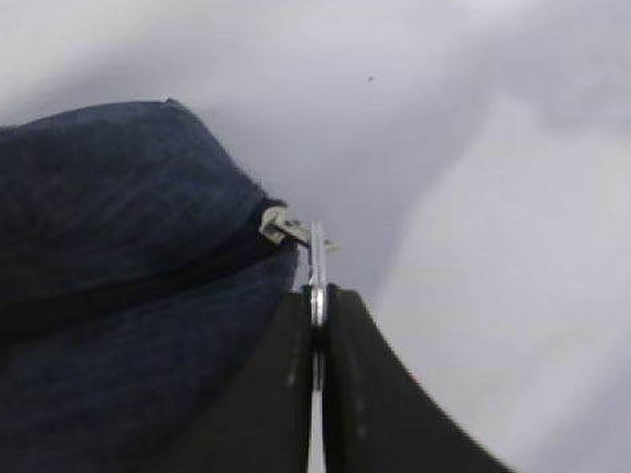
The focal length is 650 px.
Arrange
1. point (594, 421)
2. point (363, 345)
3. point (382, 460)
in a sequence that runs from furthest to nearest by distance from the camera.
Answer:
1. point (594, 421)
2. point (363, 345)
3. point (382, 460)

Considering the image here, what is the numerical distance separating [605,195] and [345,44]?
130 mm

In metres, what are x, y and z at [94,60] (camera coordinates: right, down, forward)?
(-0.097, -0.077, 0.284)

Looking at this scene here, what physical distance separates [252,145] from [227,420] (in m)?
0.219

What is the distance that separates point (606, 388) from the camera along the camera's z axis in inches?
10.90

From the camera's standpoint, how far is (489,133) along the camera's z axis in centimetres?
28.0

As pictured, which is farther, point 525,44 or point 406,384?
point 525,44

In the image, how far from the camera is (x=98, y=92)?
283 mm

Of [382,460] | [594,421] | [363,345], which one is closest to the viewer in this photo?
[382,460]

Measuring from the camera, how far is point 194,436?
2.99 inches

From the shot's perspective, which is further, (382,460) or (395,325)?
(395,325)

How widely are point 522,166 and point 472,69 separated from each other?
4.8cm

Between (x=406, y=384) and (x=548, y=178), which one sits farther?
(x=548, y=178)

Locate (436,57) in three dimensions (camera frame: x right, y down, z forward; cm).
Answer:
(5.4, -7.9, 28.2)

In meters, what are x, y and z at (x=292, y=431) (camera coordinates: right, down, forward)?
(-0.003, 0.022, 0.077)

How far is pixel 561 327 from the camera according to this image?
0.277 metres

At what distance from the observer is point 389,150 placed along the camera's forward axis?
0.930 ft

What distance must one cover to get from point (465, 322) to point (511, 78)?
10.8 centimetres

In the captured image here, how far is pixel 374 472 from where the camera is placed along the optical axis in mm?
68

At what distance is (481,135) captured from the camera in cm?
28.0

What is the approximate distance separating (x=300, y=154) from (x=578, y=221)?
123mm

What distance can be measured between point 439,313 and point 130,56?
0.175m

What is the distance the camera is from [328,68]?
287mm
